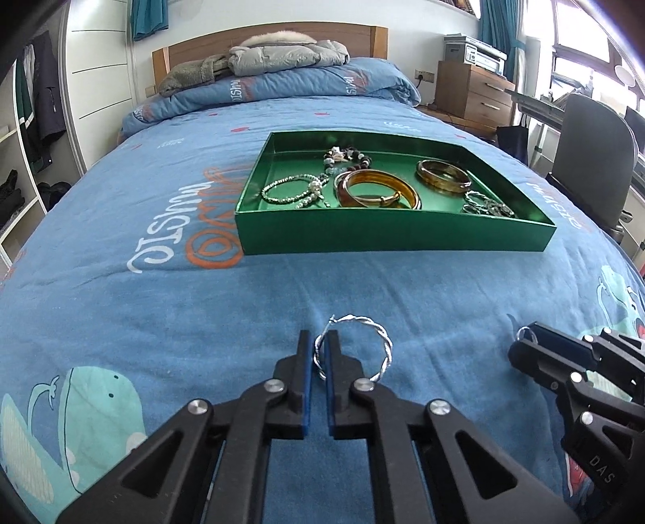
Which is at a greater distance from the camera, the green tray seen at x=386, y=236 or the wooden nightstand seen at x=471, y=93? the wooden nightstand
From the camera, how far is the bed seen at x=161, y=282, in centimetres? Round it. 16 cm
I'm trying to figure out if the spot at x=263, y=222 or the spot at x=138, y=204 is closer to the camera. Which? the spot at x=263, y=222
